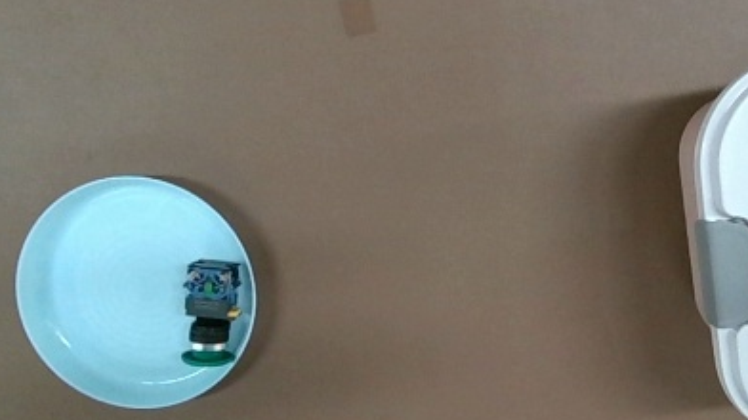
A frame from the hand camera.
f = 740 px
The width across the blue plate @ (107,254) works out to 18.3 centimetres.
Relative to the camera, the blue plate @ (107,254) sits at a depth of 57.6 centimetres.
